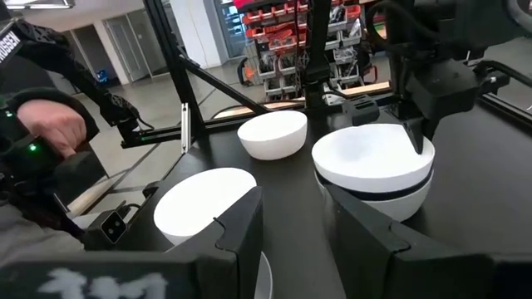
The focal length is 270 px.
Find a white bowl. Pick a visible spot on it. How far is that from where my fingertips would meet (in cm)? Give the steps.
Where the fingertips would meet: pixel (293, 196), depth ~ 10.9 cm
White bowl: pixel (268, 129), depth ~ 65.6 cm
Forward = object depth - fingertip depth = 65.6 - 10.9 = 54.7 cm
Right of the fingertips ~ -0.7 cm
Down from the fingertips ~ -7.1 cm
Straight-line distance = sqrt(forward**2 + right**2 + down**2) = sqrt(54.7**2 + (-0.7)**2 + (-7.1)**2) = 55.2 cm
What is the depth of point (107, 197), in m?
2.402
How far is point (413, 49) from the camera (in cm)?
29.2
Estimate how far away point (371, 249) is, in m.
0.066
